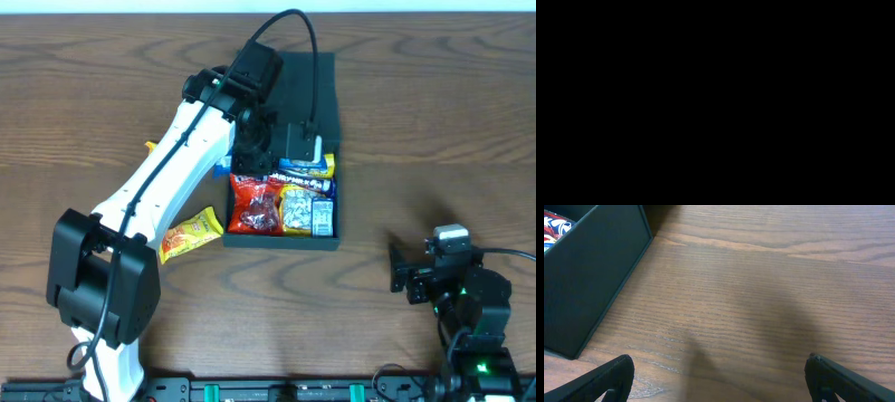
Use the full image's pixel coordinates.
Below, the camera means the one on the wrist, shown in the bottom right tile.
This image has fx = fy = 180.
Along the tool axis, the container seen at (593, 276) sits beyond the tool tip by 3.5 inches.
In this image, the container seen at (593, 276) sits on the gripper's left.
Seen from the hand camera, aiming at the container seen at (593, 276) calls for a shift up.
